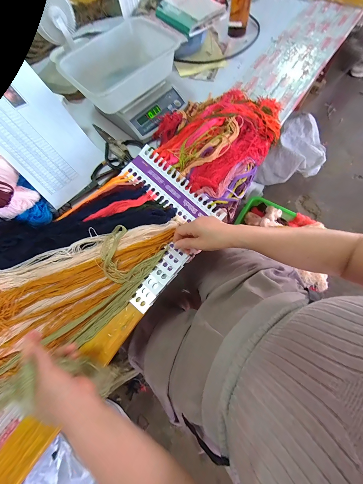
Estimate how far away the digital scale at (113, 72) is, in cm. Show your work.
Endpoints: (92, 103), (180, 34)
Actual size ≈ 30.5 cm
Apparent size = √((180 − 92)² + (103 − 34)²) = 112 px
Focal length ≈ 200 px
Distance from the camera = focal length × actual size / apparent size = 200 × 30.5 / 112 = 54.5 cm
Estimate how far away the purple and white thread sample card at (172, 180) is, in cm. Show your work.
Endpoints: (141, 149), (222, 220)
Actual size ≈ 24.3 cm
Apparent size = √((222 − 141)² + (220 − 149)²) = 108 px
Distance from the camera = focal length × actual size / apparent size = 200 × 24.3 / 108 = 45.0 cm
